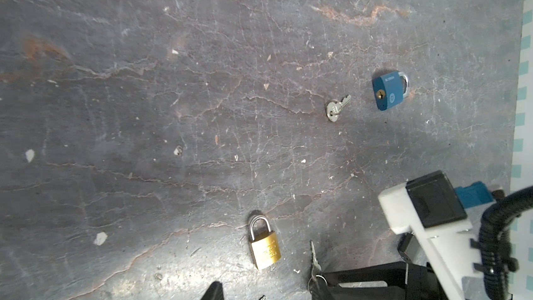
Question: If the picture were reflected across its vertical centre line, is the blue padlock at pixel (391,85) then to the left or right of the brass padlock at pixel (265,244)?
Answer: Left.

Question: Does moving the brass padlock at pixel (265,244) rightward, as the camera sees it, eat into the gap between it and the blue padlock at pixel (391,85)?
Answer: Yes.

